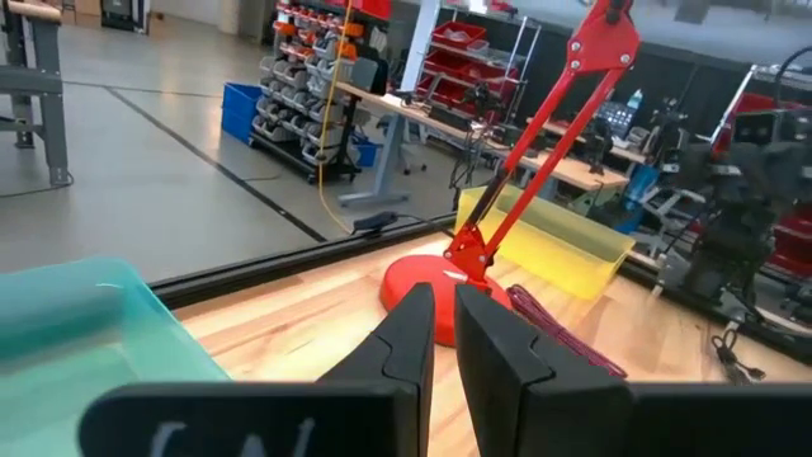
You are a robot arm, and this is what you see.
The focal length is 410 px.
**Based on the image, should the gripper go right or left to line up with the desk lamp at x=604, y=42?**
Right

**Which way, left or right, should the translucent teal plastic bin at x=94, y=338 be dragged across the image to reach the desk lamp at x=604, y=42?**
Right

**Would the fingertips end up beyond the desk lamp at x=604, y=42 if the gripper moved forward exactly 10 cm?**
No

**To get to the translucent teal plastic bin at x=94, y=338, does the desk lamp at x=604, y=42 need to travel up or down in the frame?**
Down

